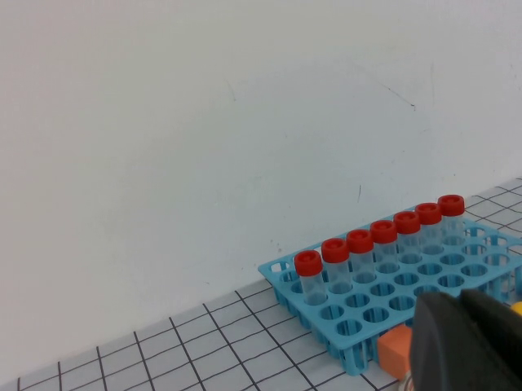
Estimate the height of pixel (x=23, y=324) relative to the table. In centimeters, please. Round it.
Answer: 6
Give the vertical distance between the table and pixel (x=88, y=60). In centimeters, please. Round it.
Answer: 34
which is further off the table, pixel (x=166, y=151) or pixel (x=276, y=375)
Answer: pixel (x=166, y=151)
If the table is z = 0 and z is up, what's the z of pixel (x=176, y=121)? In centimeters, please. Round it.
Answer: 26
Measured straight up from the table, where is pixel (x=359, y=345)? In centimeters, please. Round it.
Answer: 4
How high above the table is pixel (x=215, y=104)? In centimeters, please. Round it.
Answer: 26
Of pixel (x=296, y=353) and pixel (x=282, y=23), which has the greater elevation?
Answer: pixel (x=282, y=23)
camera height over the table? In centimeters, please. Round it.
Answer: 35
